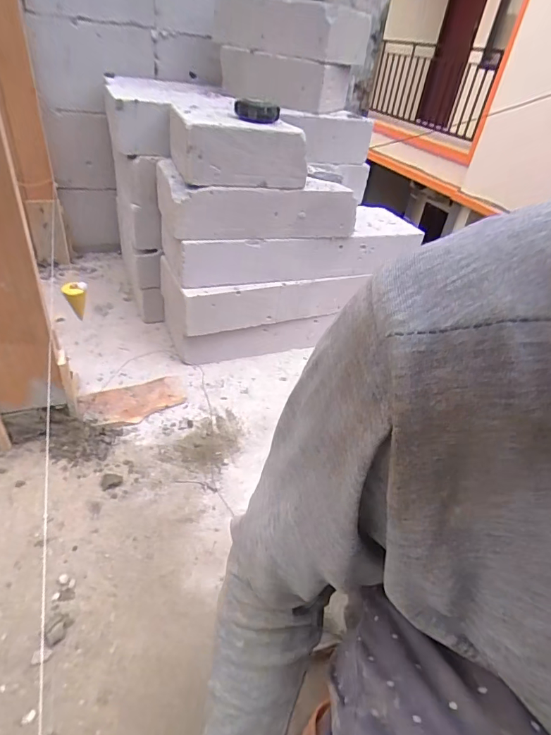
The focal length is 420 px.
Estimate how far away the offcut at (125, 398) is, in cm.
86.6
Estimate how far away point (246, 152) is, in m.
0.76
